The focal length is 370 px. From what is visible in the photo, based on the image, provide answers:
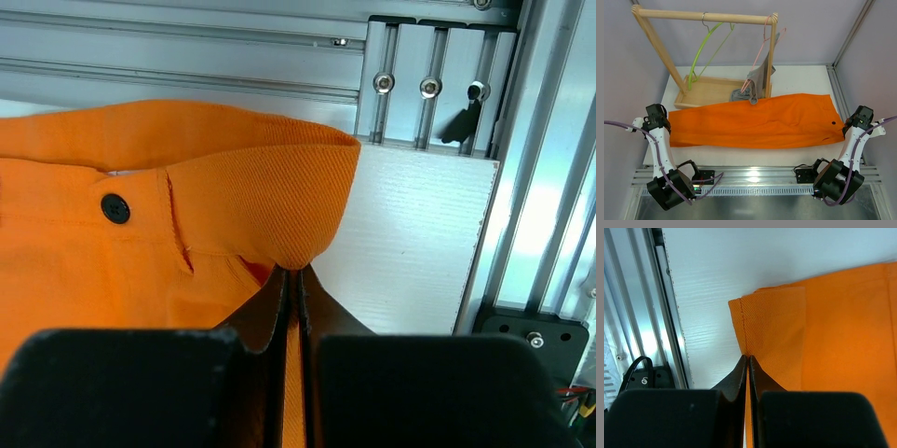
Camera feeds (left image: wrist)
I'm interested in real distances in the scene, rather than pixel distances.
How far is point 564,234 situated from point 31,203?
35.8 centimetres

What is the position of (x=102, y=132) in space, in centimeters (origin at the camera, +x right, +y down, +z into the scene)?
(-12.7, -5.8, 23.4)

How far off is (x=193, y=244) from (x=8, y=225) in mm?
153

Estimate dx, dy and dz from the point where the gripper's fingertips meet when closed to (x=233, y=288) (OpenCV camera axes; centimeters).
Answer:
(-3.7, 2.2, 7.2)

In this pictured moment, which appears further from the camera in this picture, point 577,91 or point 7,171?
point 7,171

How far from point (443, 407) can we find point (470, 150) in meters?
0.240

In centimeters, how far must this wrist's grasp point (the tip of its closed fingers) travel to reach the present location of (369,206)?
10.6

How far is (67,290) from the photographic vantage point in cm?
27.0

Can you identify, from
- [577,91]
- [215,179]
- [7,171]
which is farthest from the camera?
[7,171]

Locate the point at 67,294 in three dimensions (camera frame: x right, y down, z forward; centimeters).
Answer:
(-17.4, 5.3, 27.1)

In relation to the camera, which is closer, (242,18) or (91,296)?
(242,18)

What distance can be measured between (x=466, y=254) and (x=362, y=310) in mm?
80

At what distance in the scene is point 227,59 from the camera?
23.9 centimetres

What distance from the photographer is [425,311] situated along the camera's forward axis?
25.6cm

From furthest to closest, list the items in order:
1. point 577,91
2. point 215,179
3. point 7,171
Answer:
point 7,171
point 577,91
point 215,179

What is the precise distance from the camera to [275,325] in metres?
0.084

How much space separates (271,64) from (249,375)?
22.7 centimetres

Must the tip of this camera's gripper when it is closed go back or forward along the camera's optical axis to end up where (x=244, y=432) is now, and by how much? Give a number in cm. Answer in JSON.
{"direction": "back", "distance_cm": 10.2}

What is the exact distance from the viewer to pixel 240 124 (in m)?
0.193

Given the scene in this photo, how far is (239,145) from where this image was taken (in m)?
0.196

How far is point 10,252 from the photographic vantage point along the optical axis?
10.55 inches

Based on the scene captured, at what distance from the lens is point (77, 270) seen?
0.265 metres

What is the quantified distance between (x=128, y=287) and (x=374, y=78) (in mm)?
221

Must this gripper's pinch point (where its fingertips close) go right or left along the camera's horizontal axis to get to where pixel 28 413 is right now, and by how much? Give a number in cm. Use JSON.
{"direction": "left", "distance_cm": 1.9}

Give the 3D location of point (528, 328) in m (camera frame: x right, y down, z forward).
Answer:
(0.155, 0.071, 0.244)

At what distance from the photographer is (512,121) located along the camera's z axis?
0.708ft

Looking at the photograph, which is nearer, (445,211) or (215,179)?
(215,179)
